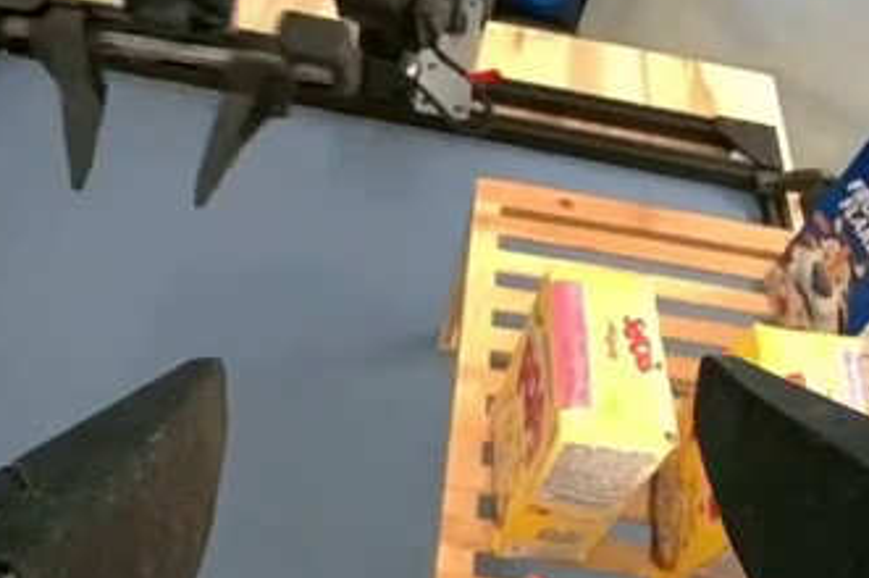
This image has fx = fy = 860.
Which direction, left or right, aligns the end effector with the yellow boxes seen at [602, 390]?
Right.
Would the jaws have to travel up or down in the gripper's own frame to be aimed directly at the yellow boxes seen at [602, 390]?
Down.
